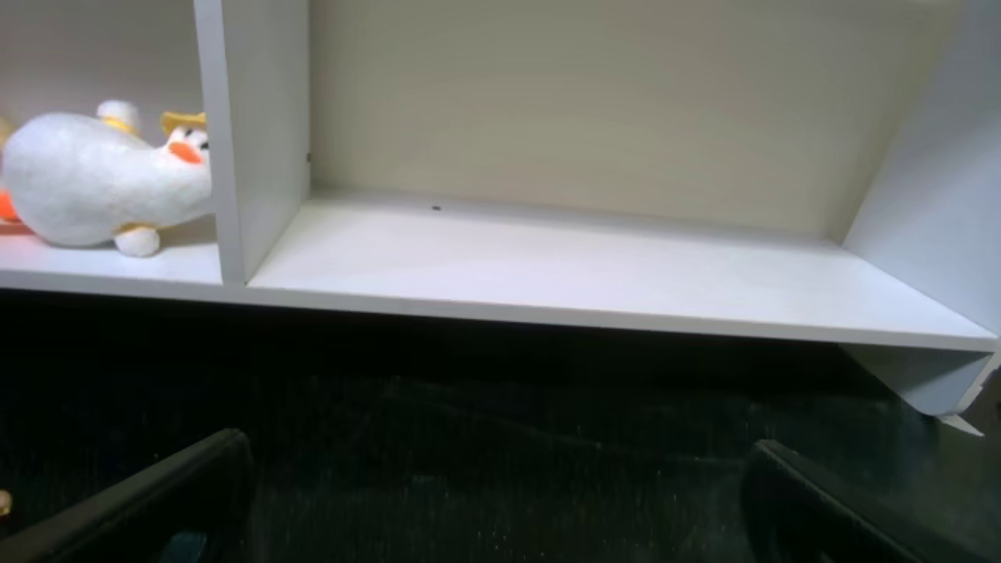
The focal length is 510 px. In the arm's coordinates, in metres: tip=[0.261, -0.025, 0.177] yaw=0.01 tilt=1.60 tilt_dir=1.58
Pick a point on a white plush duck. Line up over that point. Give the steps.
White plush duck: at (102, 186)
Where the gripper would land: below the image
Offset right in the image ≈ -0.227 m
Offset up in the image ≈ 0.207 m
Image right, in the arm's axes = (cos(yaw), sin(yaw)) = (cos(0.01), sin(0.01)) = (1.000, 0.010)
Image up, in the arm's axes = (-sin(yaw), cos(yaw)) = (-0.010, 1.000)
Move = offset right * image right + offset up * image up = -0.227 * (1.000, 0.010) + 0.207 * (-0.010, 1.000) = (-0.229, 0.205) m
New position = tip + move = (0.261, -0.025) + (-0.229, 0.205) = (0.032, 0.180) m
Distance to move = sqrt((-0.229)^2 + 0.205^2) = 0.307 m
Already lined up (within 0.02 m)? 0.307 >= 0.02, so no
